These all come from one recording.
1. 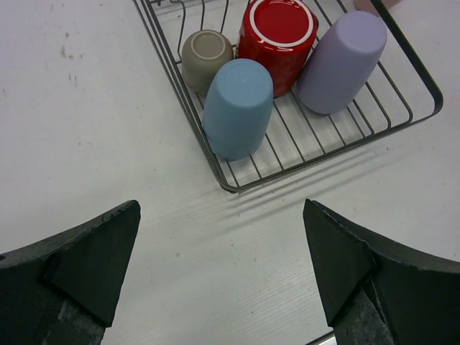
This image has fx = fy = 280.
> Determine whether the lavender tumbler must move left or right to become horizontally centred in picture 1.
left
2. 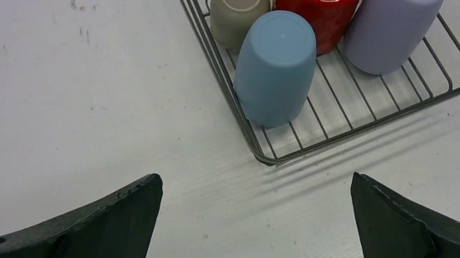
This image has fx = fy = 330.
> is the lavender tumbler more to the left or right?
right
